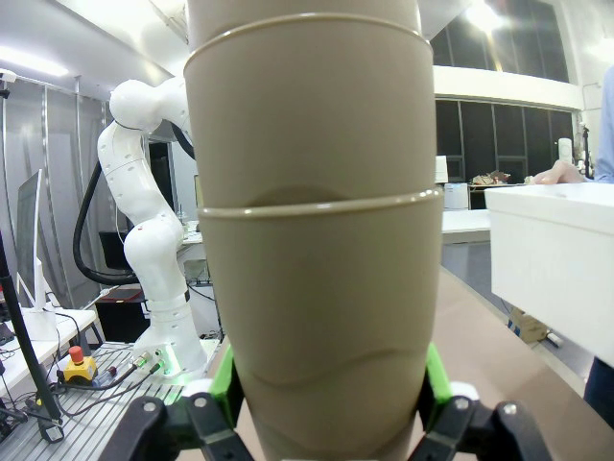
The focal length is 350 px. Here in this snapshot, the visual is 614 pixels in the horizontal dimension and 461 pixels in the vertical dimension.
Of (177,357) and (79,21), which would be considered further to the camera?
(79,21)

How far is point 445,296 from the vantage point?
81.1cm

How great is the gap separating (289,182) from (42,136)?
3.945 m

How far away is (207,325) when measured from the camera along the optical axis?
7.665 feet

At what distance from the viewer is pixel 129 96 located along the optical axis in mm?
640

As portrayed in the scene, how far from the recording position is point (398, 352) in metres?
0.097

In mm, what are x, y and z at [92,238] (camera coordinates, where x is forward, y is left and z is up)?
(3756, 2671, 76)

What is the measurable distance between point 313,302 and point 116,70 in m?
4.122

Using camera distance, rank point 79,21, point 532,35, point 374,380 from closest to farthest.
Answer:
point 374,380 → point 79,21 → point 532,35

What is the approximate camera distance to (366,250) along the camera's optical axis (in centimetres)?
8.3

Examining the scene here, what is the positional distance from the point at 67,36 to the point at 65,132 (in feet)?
4.668

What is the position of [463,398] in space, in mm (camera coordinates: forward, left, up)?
(100, -54, -52)

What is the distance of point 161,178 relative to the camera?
552.4 centimetres

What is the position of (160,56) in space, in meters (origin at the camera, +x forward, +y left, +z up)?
(2.967, 1.492, 1.953)

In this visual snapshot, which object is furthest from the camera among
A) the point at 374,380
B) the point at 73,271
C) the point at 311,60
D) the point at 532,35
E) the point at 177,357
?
the point at 532,35

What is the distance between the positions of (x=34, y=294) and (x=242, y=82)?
0.962 m

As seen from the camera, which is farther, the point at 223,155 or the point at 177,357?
the point at 177,357

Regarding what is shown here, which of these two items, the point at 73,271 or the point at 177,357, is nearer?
the point at 177,357

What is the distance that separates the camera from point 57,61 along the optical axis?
2.328 metres

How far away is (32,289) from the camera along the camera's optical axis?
72.1 cm

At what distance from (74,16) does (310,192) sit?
9.684 ft

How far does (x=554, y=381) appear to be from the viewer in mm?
406

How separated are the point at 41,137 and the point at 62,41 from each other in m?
1.136
